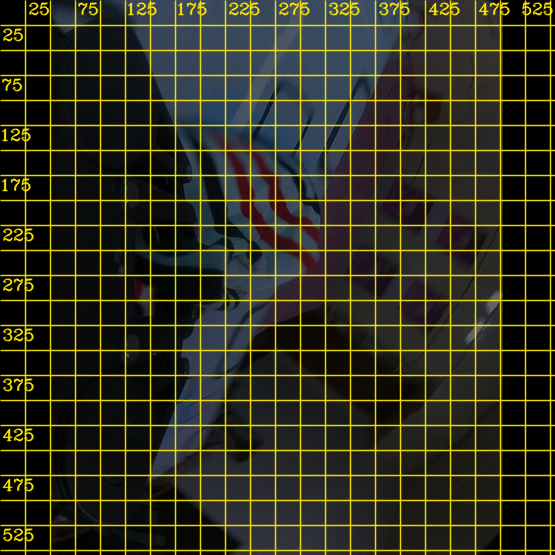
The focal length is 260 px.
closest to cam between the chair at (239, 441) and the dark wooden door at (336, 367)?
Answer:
chair
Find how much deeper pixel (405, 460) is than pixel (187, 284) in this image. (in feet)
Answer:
6.8
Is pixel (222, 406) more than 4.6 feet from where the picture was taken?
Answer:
yes
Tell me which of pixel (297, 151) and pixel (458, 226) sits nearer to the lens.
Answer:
pixel (297, 151)
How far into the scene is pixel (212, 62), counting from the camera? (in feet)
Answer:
0.6
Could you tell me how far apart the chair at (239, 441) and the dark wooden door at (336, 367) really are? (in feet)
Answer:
5.3
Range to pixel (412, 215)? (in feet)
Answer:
6.9
